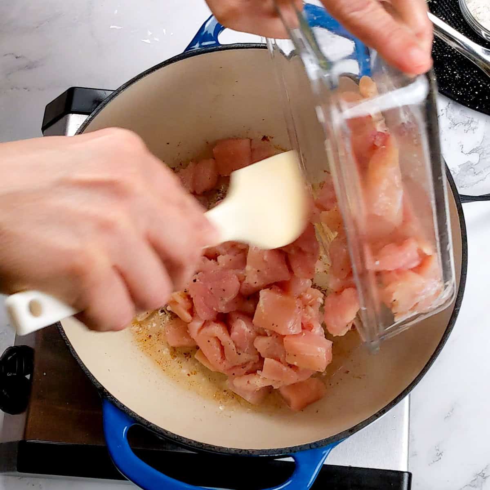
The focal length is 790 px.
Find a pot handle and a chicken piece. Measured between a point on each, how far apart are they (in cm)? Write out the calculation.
Pot handle: pixel (313, 19), depth: about 50.7 cm
Chicken piece: pixel (385, 184), depth: about 46.4 cm
Difference across the image: about 11.6 cm
Depth difference = 50.7 - 46.4 = 4.3 cm
Straight-line distance = sqrt(difference across the image^2 + depth difference^2) = sqrt(11.6^2 + 4.3^2) = 12.4 cm
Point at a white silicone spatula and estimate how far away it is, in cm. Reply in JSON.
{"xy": [235, 219], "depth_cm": 51.8}
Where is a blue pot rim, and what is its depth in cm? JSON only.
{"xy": [289, 448], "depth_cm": 53.0}
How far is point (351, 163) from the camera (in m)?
0.461
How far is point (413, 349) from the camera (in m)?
0.572
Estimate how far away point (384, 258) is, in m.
0.473
